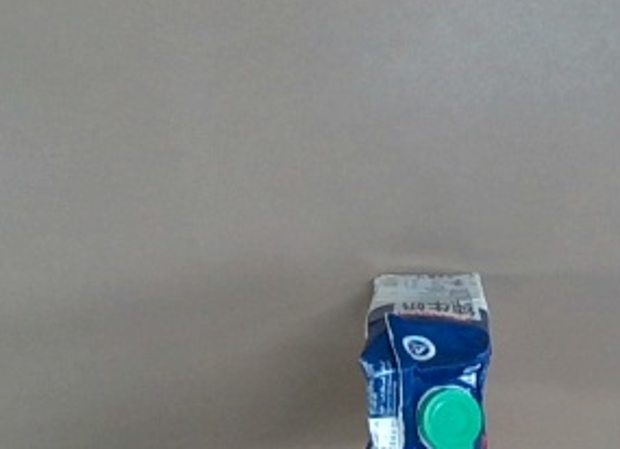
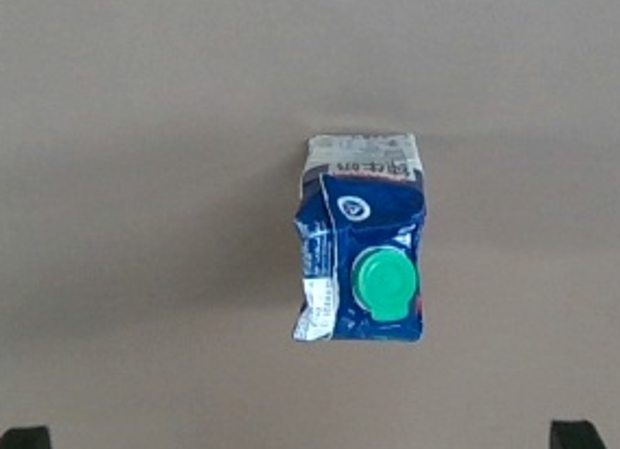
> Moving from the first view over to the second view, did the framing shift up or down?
down
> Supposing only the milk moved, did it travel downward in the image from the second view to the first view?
yes
